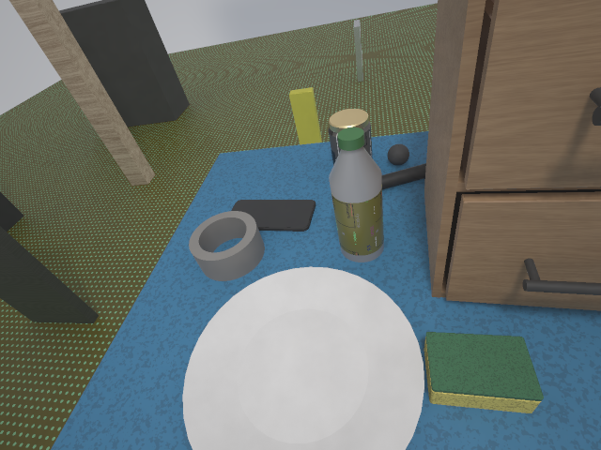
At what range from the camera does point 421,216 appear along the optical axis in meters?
0.522

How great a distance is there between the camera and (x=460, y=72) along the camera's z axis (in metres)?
0.233

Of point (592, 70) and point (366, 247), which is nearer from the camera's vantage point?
point (592, 70)

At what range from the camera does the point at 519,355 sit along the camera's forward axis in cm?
31.1

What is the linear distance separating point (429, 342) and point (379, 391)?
0.234ft

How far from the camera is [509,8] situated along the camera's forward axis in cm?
19.4

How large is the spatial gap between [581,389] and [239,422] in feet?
1.100

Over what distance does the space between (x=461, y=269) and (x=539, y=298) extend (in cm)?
9.3

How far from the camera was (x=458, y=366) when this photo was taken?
0.315 meters

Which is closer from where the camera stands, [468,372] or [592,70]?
[592,70]

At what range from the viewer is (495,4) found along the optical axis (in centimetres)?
20.0

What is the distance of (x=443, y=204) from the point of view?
31.5 cm

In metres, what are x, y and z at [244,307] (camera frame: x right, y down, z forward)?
(-0.074, 0.109, 0.441)

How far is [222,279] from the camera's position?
500mm

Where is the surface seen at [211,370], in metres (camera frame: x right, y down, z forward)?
(-0.103, 0.170, 0.386)

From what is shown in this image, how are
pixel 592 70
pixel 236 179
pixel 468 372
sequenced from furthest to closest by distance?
pixel 236 179, pixel 468 372, pixel 592 70

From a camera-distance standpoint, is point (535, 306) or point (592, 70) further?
point (535, 306)

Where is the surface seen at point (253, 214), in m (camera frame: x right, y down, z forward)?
(-0.085, -0.019, 0.595)

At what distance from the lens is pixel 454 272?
0.359 m

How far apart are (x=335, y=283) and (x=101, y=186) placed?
89.49 inches

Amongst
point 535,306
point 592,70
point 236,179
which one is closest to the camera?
point 592,70

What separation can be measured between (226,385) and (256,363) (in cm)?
4.0

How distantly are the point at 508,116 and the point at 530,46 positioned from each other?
0.151ft
